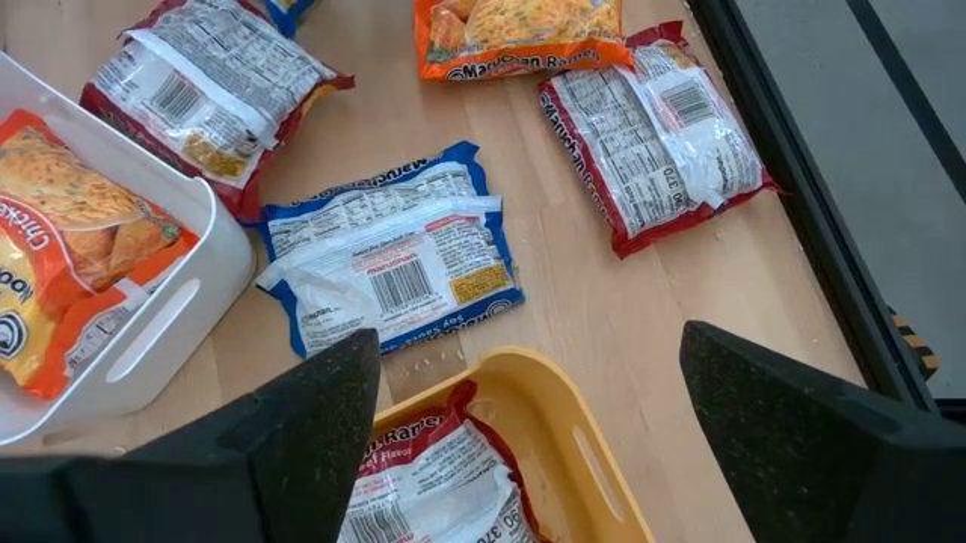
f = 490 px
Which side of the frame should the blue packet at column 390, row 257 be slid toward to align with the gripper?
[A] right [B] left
A
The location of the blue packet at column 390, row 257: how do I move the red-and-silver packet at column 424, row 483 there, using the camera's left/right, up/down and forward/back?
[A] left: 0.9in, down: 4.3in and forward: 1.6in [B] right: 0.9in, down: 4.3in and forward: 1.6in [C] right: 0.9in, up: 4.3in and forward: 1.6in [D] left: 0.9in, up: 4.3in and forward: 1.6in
D
